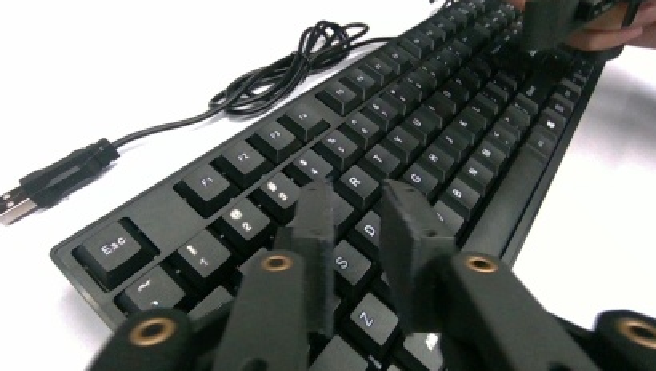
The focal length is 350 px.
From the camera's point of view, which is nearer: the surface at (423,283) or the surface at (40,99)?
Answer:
surface at (423,283)
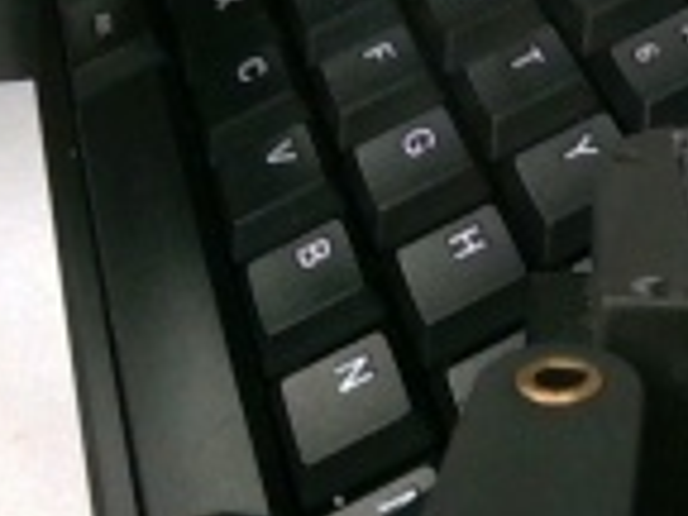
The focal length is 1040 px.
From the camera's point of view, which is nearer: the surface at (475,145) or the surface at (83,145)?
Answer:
surface at (475,145)
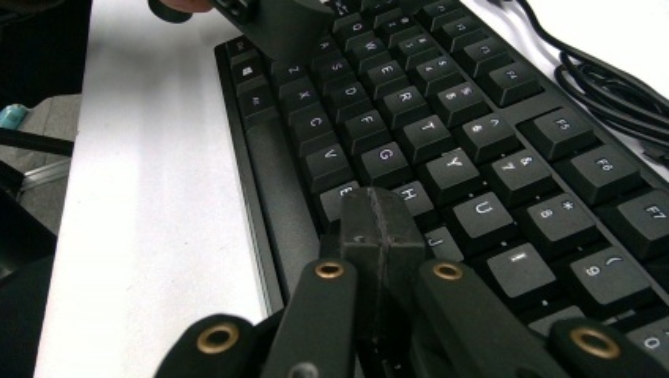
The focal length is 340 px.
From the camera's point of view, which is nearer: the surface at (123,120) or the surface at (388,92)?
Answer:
surface at (388,92)
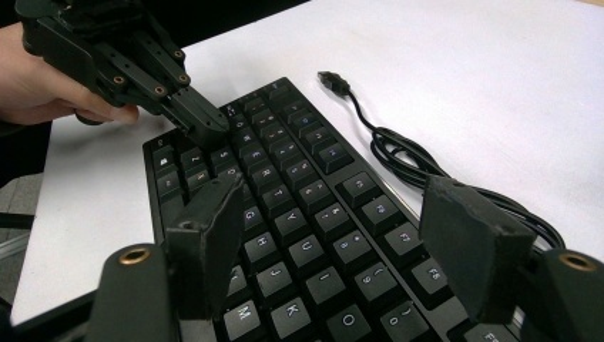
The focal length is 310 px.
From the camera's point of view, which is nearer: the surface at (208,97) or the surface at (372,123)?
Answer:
surface at (372,123)
